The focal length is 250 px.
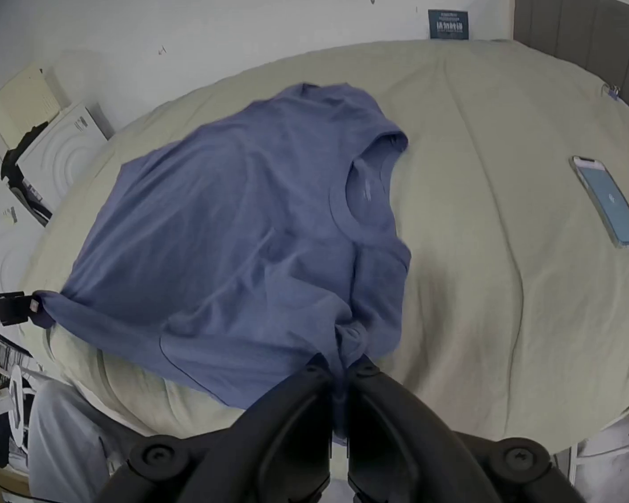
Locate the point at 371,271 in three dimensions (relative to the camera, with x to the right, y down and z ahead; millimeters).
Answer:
(41, 15, 180)

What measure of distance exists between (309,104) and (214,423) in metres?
0.41

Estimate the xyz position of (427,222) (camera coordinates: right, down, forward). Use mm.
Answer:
(103, -27, 215)

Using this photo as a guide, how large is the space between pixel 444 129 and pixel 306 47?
90.7cm

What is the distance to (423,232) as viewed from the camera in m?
0.21

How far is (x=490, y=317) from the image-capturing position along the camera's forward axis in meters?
0.15

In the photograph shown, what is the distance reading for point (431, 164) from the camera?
0.831 feet

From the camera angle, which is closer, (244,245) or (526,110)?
(244,245)

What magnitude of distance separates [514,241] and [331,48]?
0.91 m

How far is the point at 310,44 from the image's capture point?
822 millimetres

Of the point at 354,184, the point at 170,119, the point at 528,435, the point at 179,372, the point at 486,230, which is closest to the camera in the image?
the point at 528,435

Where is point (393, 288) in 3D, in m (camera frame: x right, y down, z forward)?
(0.058, 0.028, 0.179)

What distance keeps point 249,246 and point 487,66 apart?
0.63 meters

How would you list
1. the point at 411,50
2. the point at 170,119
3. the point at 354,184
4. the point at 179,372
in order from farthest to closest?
the point at 170,119
the point at 411,50
the point at 354,184
the point at 179,372

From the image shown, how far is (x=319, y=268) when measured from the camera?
7.34 inches

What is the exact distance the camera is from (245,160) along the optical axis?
0.32m

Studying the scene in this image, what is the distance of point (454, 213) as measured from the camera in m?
0.21

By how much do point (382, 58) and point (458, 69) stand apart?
21.1 cm

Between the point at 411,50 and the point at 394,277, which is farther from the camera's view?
the point at 411,50

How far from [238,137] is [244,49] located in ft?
2.85

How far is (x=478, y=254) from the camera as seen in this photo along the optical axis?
0.18 meters

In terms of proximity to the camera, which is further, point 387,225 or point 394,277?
point 387,225

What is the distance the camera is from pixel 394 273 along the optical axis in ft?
0.61
